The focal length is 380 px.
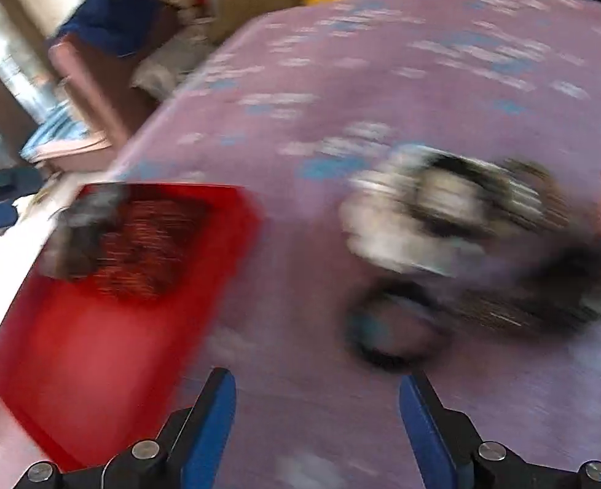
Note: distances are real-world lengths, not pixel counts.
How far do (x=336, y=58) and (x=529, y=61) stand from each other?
0.229 meters

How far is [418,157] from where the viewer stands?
23.2 centimetres

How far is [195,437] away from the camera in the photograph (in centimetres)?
8.0

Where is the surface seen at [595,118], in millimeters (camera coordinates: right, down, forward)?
(253, -118, 242)

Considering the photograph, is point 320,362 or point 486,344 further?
point 320,362

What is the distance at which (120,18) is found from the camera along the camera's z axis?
1374 millimetres

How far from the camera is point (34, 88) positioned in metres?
2.703

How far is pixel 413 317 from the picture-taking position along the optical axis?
20.4cm

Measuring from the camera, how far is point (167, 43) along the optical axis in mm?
1624

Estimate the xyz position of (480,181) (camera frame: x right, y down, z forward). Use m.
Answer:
(0.103, -0.038, 0.198)

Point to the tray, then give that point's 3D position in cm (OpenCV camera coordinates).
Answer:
(101,345), at (-16.5, 8.0, 27.2)

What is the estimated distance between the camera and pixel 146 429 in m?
0.205

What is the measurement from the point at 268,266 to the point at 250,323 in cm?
4.4

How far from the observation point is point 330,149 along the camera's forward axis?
12.49 inches

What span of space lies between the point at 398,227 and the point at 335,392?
100 millimetres

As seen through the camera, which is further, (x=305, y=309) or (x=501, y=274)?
(x=305, y=309)

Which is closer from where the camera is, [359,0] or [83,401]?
[83,401]

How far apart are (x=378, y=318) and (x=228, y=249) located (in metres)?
0.113
